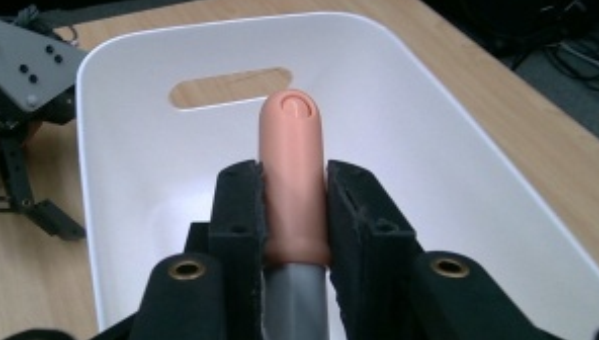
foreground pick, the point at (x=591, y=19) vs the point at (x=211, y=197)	The point at (x=211, y=197)
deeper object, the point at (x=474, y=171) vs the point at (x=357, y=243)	The point at (x=474, y=171)
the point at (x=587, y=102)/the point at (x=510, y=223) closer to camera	The point at (x=510, y=223)
